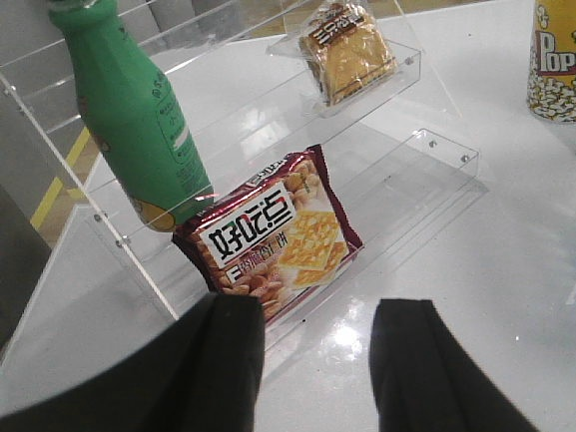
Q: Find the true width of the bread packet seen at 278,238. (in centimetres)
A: Approximately 13.6 cm.
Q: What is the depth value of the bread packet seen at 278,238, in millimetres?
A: Approximately 410 mm.
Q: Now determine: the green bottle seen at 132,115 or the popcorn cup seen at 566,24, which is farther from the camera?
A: The popcorn cup.
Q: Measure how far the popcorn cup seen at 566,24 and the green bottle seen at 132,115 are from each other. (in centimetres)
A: Approximately 43.3 cm.
